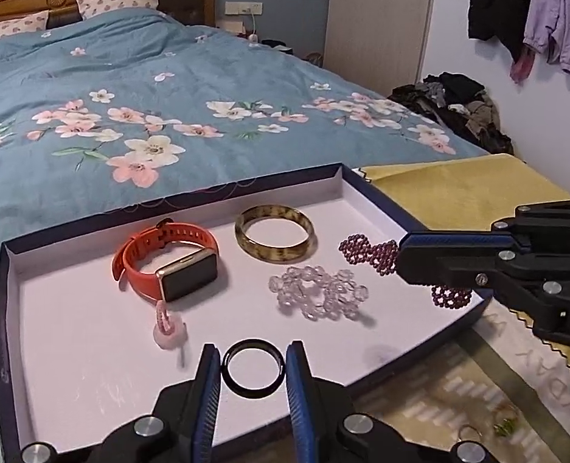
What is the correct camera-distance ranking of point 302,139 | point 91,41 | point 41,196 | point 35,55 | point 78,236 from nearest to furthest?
point 78,236 < point 41,196 < point 302,139 < point 35,55 < point 91,41

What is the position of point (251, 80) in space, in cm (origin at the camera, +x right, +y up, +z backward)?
(-9.0, 44.2, -102.6)

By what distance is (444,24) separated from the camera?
1633mm

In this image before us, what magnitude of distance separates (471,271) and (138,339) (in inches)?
7.13

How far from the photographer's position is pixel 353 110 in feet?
2.839

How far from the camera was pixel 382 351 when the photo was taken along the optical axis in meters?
0.217

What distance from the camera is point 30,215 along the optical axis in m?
0.380

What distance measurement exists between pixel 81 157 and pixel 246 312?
0.384 metres

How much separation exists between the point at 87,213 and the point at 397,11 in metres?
2.130

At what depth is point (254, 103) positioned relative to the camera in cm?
87.3

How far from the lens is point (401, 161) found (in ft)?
2.126

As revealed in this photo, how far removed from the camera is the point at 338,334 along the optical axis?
0.226 m

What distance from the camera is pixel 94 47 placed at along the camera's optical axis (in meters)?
1.328

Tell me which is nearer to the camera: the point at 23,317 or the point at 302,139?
the point at 23,317

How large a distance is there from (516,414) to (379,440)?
18.4cm

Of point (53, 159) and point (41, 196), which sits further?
point (53, 159)

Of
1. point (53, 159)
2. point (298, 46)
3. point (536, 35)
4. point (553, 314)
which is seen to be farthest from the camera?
point (298, 46)

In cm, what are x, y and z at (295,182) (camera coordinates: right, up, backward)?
(1.0, 4.4, -33.1)

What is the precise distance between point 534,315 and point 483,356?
0.139 metres

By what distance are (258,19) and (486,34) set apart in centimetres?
146.2

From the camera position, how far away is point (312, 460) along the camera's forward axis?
7.0 cm

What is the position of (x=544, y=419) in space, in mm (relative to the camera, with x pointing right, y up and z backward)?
(175, -117, -179)

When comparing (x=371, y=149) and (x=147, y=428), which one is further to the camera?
(x=371, y=149)
